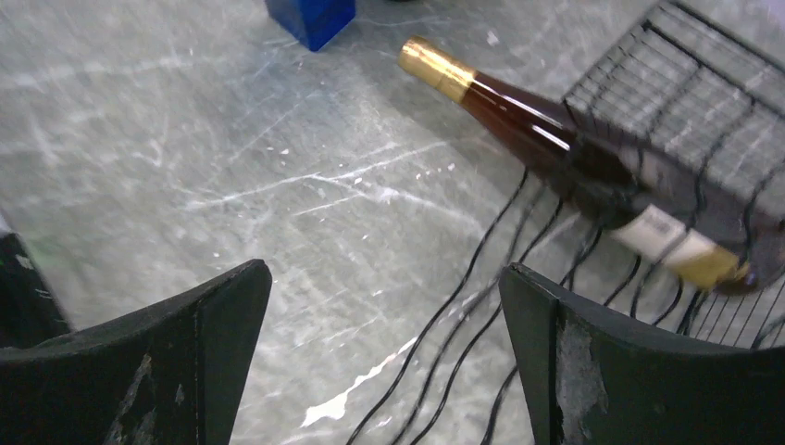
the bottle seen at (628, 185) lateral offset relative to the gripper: right 169 millimetres
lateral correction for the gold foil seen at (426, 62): right
